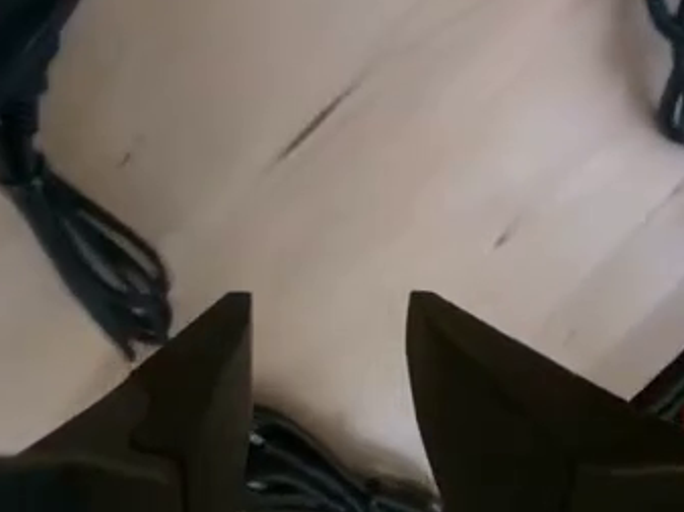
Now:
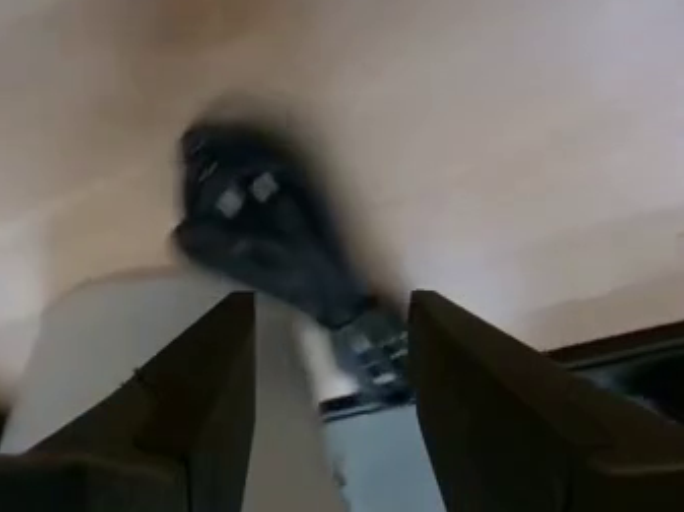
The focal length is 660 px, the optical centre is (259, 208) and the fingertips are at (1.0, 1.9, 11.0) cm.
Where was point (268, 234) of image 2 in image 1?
[271, 470]
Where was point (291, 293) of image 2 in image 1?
[314, 503]
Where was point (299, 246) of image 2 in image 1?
[297, 470]
